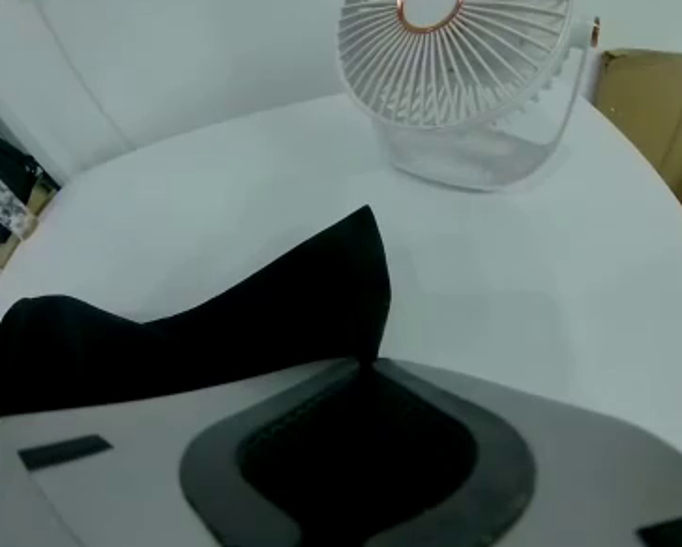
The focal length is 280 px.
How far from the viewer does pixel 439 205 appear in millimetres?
191

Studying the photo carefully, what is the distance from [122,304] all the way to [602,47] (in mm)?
831

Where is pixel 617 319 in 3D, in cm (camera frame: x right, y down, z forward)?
(14.5, 3.1, 11.2)

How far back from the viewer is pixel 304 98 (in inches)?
17.78

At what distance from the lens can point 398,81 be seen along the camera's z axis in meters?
0.136

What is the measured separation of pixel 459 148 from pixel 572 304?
142 millimetres

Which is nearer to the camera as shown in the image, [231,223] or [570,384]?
[570,384]

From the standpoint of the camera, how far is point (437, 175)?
19.7 centimetres

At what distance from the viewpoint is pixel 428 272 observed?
0.168 m

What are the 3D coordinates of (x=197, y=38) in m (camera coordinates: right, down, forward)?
(-0.264, -0.392, 0.366)

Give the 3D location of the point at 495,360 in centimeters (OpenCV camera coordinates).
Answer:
(7.6, 4.6, 13.0)

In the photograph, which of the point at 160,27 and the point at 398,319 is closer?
the point at 398,319

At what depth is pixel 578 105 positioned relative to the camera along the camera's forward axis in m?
0.196

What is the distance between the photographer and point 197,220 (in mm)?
281

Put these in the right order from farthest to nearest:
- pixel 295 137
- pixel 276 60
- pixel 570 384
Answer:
pixel 276 60 → pixel 295 137 → pixel 570 384

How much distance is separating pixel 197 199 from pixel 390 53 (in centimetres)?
26.3

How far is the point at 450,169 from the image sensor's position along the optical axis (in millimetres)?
194

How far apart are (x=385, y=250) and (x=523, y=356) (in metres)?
0.105

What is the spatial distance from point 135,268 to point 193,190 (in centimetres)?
11.4

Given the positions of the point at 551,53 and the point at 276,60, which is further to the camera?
the point at 276,60

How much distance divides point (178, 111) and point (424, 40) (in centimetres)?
57.5

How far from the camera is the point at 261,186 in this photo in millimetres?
274

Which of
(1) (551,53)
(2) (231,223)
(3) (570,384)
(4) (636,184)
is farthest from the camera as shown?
(2) (231,223)
